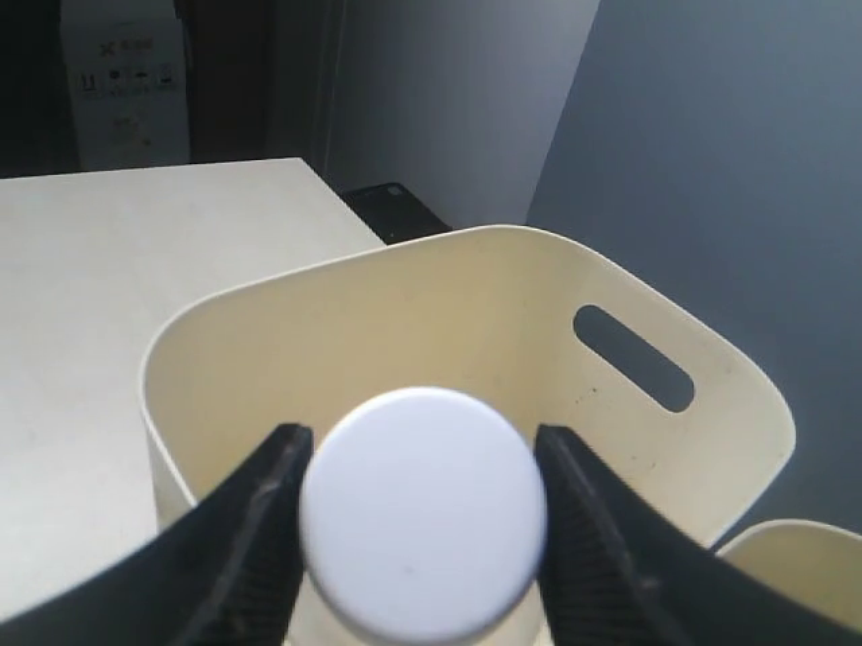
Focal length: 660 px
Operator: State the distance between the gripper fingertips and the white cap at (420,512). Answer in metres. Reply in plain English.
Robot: My estimate: 0.029 m.
